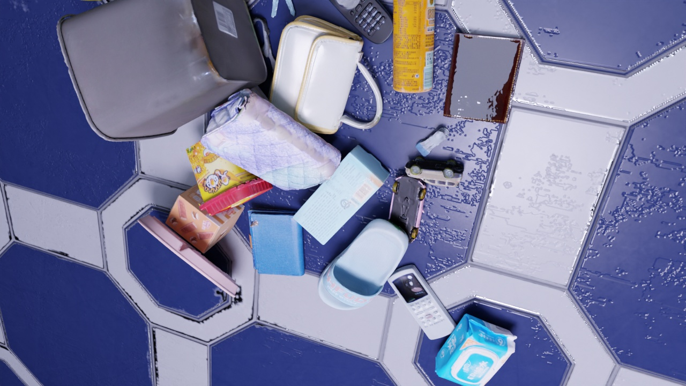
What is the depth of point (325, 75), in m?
0.729
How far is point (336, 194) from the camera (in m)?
0.811
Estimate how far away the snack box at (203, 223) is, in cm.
92.2
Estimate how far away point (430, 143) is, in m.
0.754
